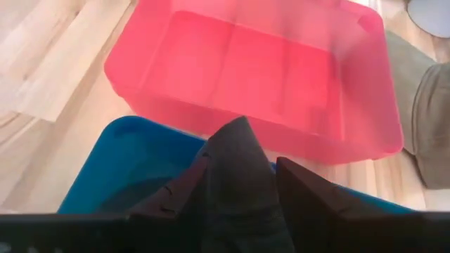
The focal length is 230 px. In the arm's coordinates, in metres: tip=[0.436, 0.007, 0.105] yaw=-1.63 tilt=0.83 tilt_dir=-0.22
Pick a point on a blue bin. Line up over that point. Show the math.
Blue bin: at (143, 151)
Going straight down, the gripper lands at: (243, 169)
Gap right in the image ~ -0.066 m
Gap up in the image ~ 0.040 m
Image right, in the arm's axes = (cos(yaw), sin(yaw)) = (cos(-1.63), sin(-1.63)) = (-0.059, -0.998)
Image up, in the arm's axes = (-sin(yaw), cos(yaw)) = (0.998, -0.059)
Move = gap right * image right + gap up * image up = -0.066 * (-0.059, -0.998) + 0.040 * (0.998, -0.059) = (0.044, 0.064) m
Target = tip + move = (0.436, 0.007) + (0.044, 0.064) = (0.480, 0.071) m
Distance to move = sqrt(0.044**2 + 0.064**2) = 0.078 m
Lined up before moving (within 0.02 m)? 0.078 >= 0.02, so no
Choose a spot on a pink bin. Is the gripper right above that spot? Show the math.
Pink bin: at (278, 62)
Going straight down, the gripper lands at: (243, 169)
Gap right in the image ~ 0.081 m
Gap up in the image ~ 0.177 m
Image right, in the arm's axes = (cos(yaw), sin(yaw)) = (cos(-1.63), sin(-1.63)) = (-0.059, -0.998)
Image up, in the arm's axes = (-sin(yaw), cos(yaw)) = (0.998, -0.059)
Move = gap right * image right + gap up * image up = 0.081 * (-0.059, -0.998) + 0.177 * (0.998, -0.059) = (0.172, -0.091) m
Target = tip + move = (0.436, 0.007) + (0.172, -0.091) = (0.608, -0.084) m
Distance to move = sqrt(0.172**2 + (-0.091)**2) = 0.195 m
Lined up (within 0.02 m)? 0.195 >= 0.02, so no
